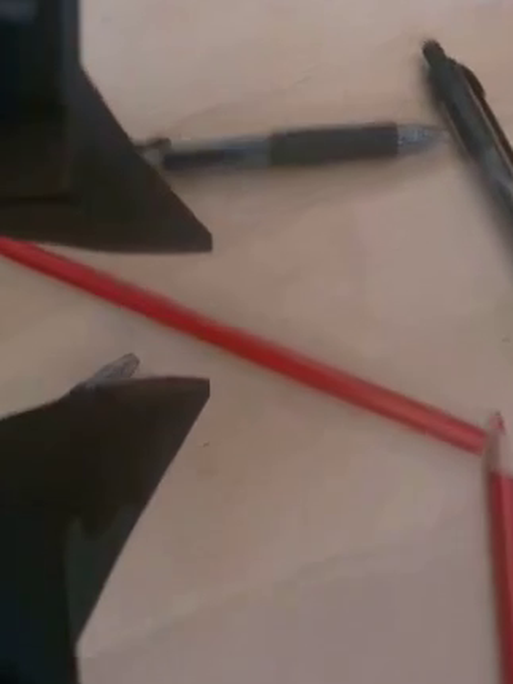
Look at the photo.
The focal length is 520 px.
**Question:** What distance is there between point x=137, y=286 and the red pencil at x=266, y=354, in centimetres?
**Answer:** 4.6 cm

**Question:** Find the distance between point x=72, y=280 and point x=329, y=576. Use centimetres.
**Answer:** 11.5 cm

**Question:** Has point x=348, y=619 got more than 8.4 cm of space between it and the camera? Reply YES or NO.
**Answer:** YES

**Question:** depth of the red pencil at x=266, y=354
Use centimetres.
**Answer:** 15.2 cm

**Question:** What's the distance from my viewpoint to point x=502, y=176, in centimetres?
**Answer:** 14.9 cm

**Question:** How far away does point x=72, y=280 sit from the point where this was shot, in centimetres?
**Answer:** 16.2 cm

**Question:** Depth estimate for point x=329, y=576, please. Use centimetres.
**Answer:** 14.8 cm

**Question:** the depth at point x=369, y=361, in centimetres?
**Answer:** 15.2 cm

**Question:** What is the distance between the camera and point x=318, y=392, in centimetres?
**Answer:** 15.3 cm

